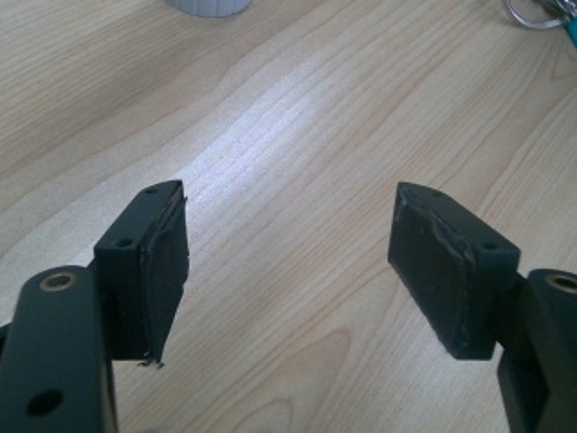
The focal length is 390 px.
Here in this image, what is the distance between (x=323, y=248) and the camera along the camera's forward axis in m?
0.177

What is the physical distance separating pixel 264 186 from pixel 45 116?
0.331 feet

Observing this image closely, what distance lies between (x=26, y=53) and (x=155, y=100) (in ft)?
0.205

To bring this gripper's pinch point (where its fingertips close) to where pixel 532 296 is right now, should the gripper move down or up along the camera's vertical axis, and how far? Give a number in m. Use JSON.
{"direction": "down", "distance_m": 0.019}

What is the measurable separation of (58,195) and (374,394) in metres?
0.152

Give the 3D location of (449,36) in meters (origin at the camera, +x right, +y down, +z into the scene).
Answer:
(0.101, -0.112, 0.250)

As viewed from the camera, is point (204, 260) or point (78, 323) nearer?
point (78, 323)

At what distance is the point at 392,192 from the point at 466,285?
0.120 m

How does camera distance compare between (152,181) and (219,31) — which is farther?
(219,31)

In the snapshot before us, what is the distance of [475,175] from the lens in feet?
0.704

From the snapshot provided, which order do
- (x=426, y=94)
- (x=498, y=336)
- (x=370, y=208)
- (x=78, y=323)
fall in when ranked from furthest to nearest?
(x=426, y=94)
(x=370, y=208)
(x=498, y=336)
(x=78, y=323)

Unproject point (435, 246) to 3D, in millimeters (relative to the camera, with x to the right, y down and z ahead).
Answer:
(34, 7, 92)

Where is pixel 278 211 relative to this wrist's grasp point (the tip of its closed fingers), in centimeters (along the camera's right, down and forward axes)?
(-0.3, 0.3, 7.0)

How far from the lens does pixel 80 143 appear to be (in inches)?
6.47

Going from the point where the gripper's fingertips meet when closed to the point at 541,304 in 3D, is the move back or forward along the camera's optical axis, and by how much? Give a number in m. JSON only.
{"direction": "back", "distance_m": 0.038}

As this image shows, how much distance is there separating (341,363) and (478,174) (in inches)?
5.02

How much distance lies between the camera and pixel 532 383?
7.1 centimetres

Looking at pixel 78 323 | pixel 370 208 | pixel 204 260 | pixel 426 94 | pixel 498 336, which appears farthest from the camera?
pixel 426 94

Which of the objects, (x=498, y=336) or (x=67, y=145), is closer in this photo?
(x=498, y=336)

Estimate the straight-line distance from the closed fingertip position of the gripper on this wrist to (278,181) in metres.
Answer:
0.076

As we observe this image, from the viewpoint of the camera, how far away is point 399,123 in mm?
214

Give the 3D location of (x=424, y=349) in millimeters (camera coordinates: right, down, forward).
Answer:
(59, 57, 173)

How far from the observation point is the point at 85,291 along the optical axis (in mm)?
68

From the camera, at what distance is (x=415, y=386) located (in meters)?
0.166

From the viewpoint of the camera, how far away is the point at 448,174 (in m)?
0.210

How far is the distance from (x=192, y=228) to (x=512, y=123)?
0.196m

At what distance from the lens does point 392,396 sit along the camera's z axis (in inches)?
6.39
